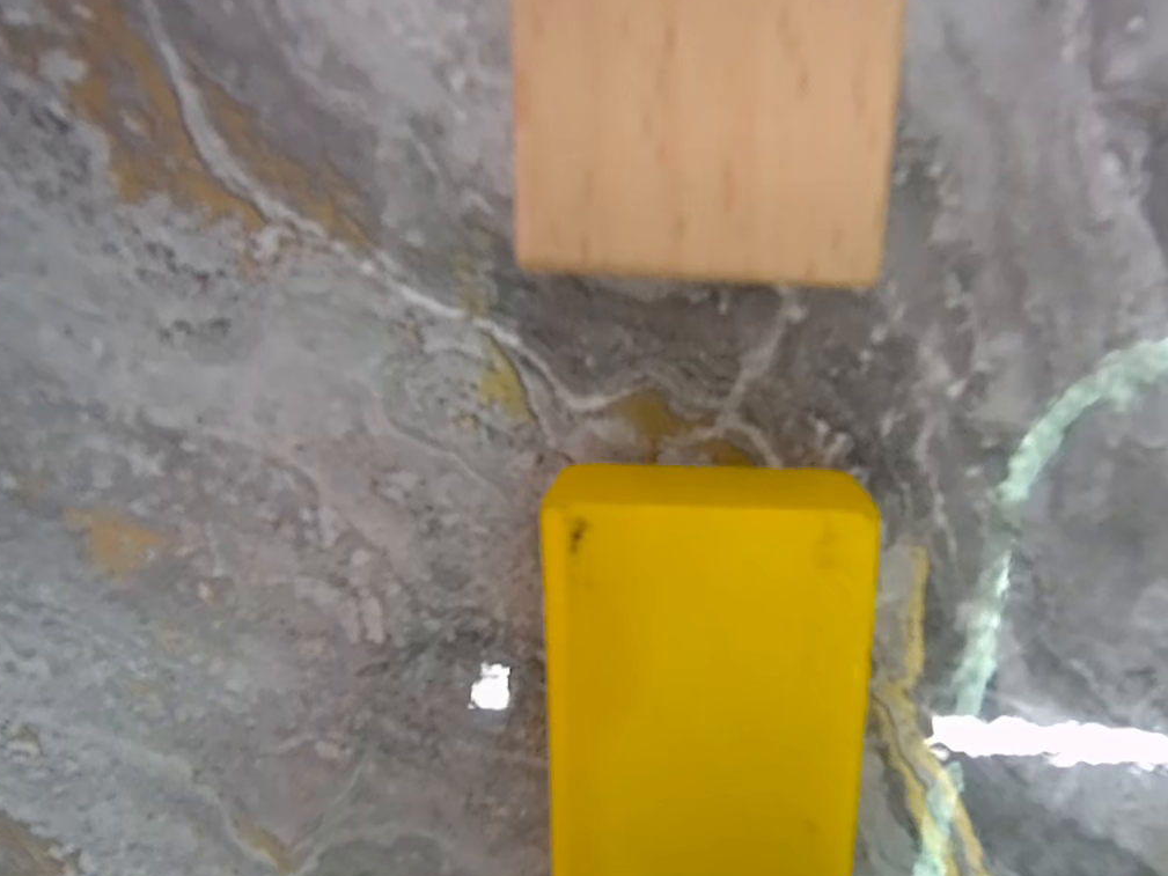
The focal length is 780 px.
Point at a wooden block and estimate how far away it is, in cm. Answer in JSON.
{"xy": [707, 53], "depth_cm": 5.8}
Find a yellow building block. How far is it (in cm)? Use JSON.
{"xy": [707, 700], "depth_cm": 7.2}
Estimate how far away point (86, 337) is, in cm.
7.9
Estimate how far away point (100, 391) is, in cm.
8.1
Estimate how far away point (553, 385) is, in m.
0.079
